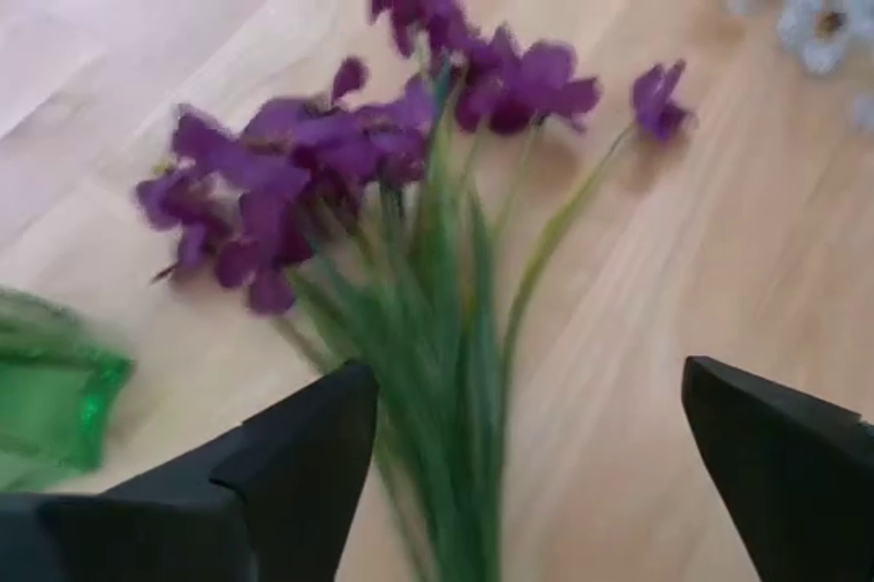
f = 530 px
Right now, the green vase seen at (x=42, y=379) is 14.7 centimeters from the gripper tips.
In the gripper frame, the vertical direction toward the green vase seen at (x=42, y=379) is down.
